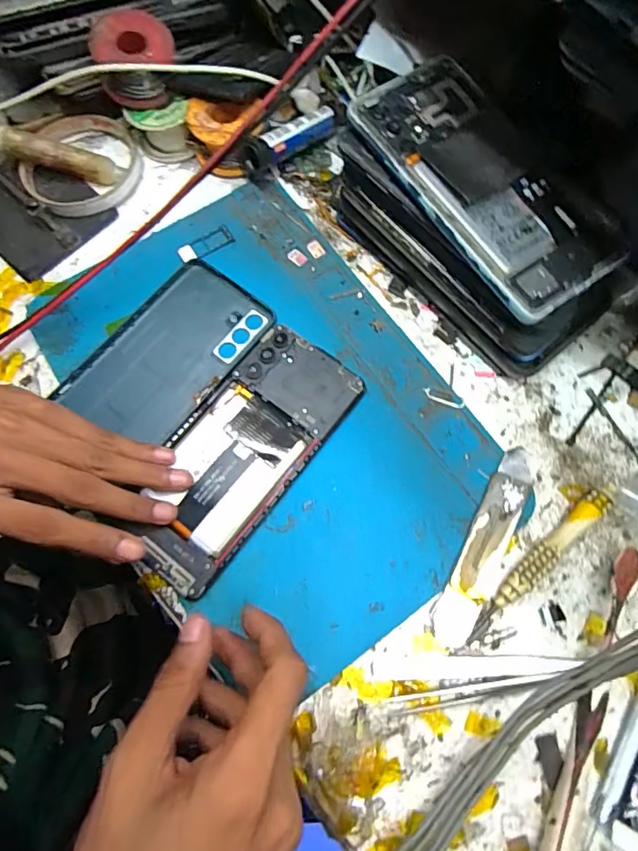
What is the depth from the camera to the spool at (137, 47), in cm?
32.1
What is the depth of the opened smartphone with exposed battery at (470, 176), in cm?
25.3
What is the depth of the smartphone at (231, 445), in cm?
27.6
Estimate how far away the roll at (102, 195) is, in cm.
33.9
